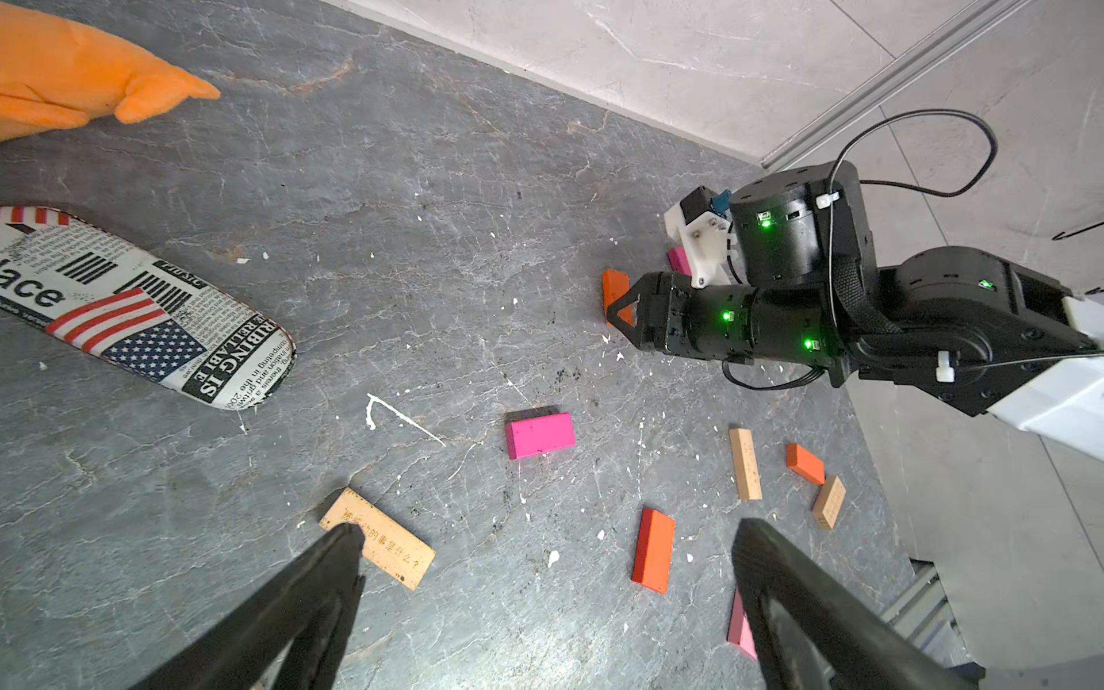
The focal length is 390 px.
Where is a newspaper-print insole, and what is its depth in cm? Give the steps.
Position in the image: (137, 311)
Edges: (110, 362), (159, 258)
Apparent size = √((159 − 110)² + (362 − 258)²) = 115 px
Real size ≈ 6.3 cm
Distance = focal length × real size / apparent size = 390 × 6.3 / 115 = 21.4 cm
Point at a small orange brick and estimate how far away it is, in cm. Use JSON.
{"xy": [805, 463], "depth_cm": 51.8}
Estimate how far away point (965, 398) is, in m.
0.220
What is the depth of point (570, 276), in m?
0.428
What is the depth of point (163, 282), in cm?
23.0
